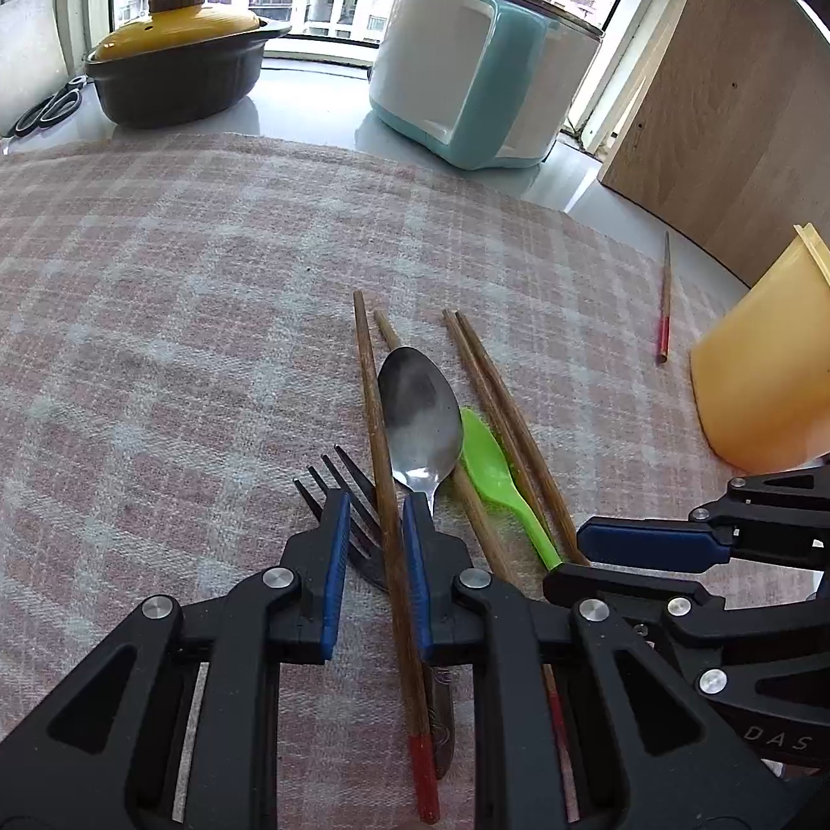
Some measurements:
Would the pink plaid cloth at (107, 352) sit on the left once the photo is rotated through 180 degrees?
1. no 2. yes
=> 1
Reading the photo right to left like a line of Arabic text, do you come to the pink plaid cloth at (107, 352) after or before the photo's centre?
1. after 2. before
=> 1
